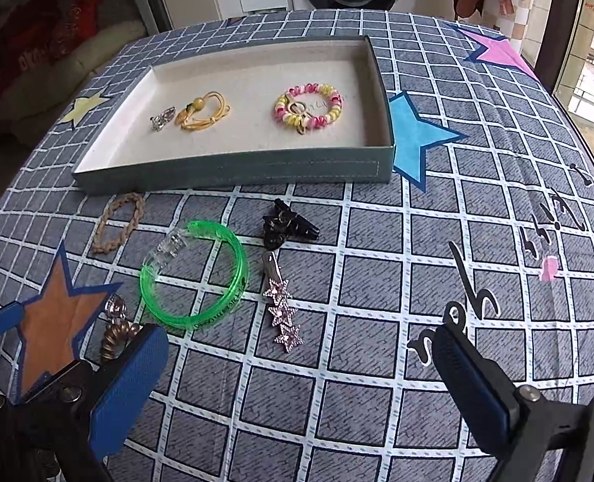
What depth does the camera see the star hair clip @ (x=282, y=307) at (centimetres)?
=> 18
How much distance separates the camera from pixel (x=186, y=408) (centimetres)?
=> 16
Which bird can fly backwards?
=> The hummingbird
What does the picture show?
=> Gripper jaws reach over a grey checked cloth with printed stars, where a green bracelet, a sparkly star clip and other accessories lie in front of a shallow box holding a few more.
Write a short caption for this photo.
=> Bracelets and hair accessories lie in and around a shallow box on a checked cloth.
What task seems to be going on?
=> A gripper seems to be sorting small accessories into a shallow box.
I want to know how far pixel (x=546, y=121) is from the camera. In centimetres, please.
=> 25
